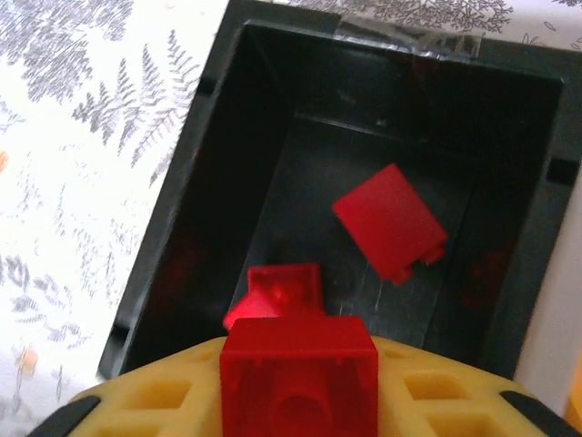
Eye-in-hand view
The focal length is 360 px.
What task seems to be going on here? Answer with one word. Sorting
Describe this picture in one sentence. A gripper with yellow fingers holds a red plastic block over a black bin that has more red pieces in it, on a cloth printed with plants.
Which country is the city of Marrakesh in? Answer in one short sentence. Marrakesh is in Morocco.
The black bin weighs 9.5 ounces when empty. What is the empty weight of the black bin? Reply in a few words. 9.5 ounces
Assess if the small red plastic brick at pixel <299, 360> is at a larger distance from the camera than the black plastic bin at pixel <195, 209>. No
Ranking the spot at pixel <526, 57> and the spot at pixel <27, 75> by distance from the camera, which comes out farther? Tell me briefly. The spot at pixel <27, 75> is further away.
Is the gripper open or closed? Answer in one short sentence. It is closed around an object.
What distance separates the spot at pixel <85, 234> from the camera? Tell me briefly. The depth is 22.0 cm.
